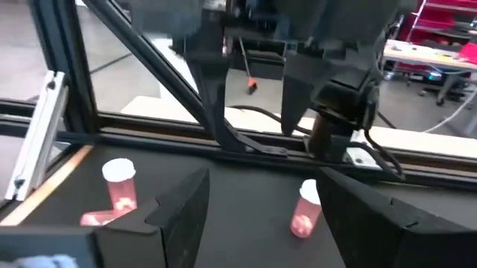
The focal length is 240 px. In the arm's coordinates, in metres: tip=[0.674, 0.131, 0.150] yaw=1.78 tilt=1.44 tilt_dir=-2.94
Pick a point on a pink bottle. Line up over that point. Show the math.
Pink bottle: at (118, 168)
Going straight down, the gripper lands: below the picture
Offset right in the picture ≈ -0.119 m
Offset up in the picture ≈ 0.097 m
Picture right, in the arm's axes = (cos(yaw), sin(yaw)) = (cos(1.78), sin(1.78)) = (-0.208, 0.978)
Picture up, in the arm's axes = (-sin(yaw), cos(yaw)) = (-0.978, -0.208)
Move = offset right * picture right + offset up * picture up = -0.119 * (-0.208, 0.978) + 0.097 * (-0.978, -0.208) = (-0.070, -0.137) m
New position = tip + move = (0.674, 0.131) + (-0.070, -0.137) = (0.604, -0.006) m
Distance to move = sqrt((-0.070)^2 + (-0.137)^2) = 0.154 m
Lined up before the move (within 0.02 m)? 0.154 >= 0.02, so no
